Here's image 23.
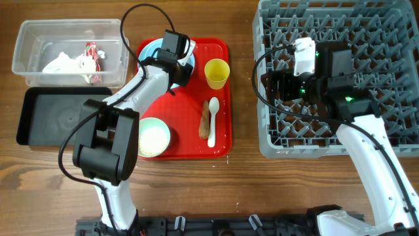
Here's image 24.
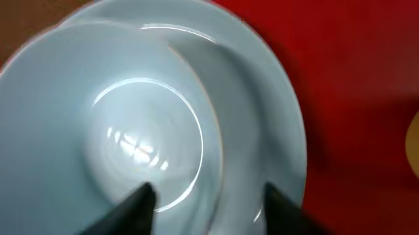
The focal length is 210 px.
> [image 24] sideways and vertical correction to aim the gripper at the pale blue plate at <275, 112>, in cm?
3.7 centimeters to the right / 2.4 centimeters up
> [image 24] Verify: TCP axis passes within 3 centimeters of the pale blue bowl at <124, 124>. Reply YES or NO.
NO
